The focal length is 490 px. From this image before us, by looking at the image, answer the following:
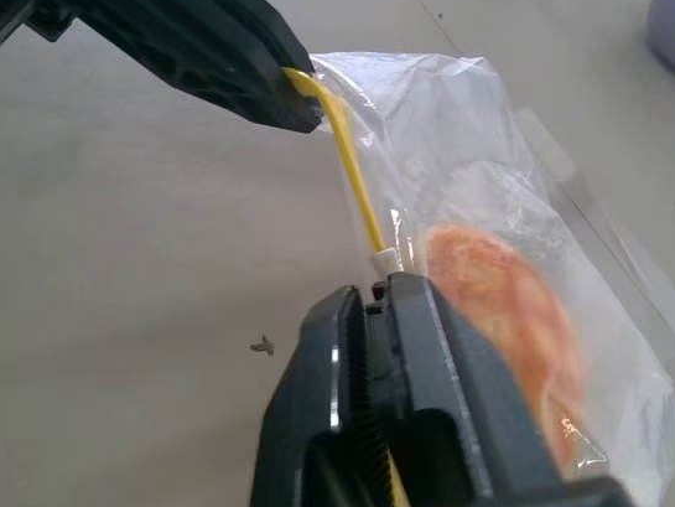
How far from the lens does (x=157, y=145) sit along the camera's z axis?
19.7 centimetres

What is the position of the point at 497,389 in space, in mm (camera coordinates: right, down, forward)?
(21, 18, 63)

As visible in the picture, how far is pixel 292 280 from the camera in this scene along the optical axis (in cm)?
19.3

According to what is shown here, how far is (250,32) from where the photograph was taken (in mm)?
119

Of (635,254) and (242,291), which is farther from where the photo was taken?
(635,254)

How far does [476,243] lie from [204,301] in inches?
3.82

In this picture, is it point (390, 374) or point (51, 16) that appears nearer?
point (390, 374)

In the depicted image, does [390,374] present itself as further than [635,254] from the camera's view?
No

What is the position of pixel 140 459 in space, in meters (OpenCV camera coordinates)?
(-0.060, 0.062, 0.145)

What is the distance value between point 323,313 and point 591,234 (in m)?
0.262

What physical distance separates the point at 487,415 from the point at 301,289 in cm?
13.6

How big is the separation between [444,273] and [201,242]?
10.0 centimetres

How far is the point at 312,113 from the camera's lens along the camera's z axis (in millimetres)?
131

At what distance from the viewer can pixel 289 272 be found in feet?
0.635

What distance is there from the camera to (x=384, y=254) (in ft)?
0.368

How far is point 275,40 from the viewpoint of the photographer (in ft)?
0.400

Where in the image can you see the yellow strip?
(353,185)

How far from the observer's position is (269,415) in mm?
68
